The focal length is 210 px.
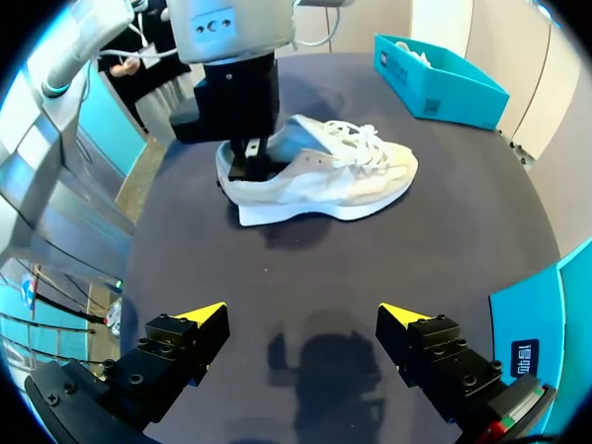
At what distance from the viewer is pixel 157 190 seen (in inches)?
15.78

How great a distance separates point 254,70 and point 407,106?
0.448 meters

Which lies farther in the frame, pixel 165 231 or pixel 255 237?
pixel 165 231

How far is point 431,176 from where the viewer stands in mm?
308

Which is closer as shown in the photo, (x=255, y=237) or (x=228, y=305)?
(x=228, y=305)

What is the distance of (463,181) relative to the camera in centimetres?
29.4

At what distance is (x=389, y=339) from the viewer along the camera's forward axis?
3.80 inches

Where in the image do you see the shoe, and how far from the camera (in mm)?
(341,177), 245 mm

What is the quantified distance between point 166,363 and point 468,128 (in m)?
0.663

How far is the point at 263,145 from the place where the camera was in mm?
211

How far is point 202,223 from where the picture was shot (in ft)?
1.086

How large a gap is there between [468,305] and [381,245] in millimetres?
165

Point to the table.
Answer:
(271, 275)

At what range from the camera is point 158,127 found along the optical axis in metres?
0.912

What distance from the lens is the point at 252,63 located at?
0.129m

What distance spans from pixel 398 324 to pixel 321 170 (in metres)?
0.182

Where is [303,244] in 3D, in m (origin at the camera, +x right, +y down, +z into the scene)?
(0.011, 0.031, 0.286)

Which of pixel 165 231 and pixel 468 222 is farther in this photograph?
pixel 165 231

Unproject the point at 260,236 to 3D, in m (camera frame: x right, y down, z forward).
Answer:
(-0.052, 0.022, 0.302)
